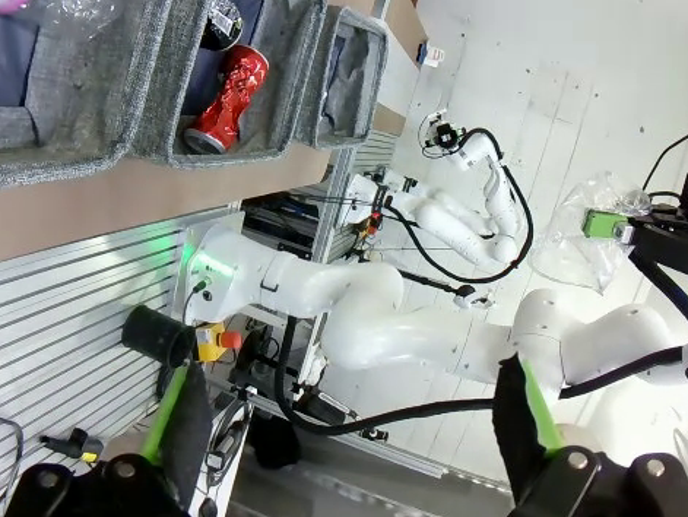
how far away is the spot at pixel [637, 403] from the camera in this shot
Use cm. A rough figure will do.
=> approximately 286 cm
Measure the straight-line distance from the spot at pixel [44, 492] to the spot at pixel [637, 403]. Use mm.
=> approximately 3461 mm
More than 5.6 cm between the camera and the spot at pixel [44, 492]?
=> yes
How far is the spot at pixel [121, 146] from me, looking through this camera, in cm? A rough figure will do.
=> approximately 34 cm
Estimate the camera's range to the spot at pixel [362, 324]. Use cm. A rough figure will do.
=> approximately 90 cm
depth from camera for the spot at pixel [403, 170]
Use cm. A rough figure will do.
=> approximately 335 cm
